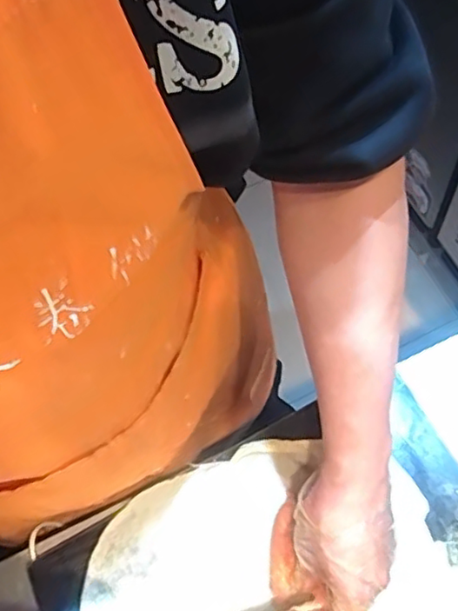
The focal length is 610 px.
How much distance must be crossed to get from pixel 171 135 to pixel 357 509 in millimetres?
331

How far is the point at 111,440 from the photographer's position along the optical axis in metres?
0.45

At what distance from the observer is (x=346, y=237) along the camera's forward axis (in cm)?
39.6

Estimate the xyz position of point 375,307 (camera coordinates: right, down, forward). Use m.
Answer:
(0.104, 0.000, 0.420)

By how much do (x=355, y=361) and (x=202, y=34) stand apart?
0.28 meters

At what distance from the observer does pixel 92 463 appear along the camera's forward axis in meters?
0.47

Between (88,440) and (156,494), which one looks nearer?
(88,440)

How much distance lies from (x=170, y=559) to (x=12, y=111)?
0.49 metres

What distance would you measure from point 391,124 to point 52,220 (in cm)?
18.1

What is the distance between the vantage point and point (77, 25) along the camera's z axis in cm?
20.2

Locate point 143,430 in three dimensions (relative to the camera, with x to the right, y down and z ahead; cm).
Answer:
(-6.1, 9.1, 47.7)

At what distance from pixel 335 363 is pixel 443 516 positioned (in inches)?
9.65

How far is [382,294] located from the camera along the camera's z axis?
1.368ft

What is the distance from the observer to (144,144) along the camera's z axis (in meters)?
0.25

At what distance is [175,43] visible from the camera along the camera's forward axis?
223 millimetres

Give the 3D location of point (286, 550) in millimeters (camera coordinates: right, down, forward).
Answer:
(54, 213, 559)

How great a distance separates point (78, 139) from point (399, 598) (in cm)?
50.2

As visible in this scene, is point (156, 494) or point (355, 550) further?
point (156, 494)

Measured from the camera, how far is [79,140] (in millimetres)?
233

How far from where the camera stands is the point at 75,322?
308mm
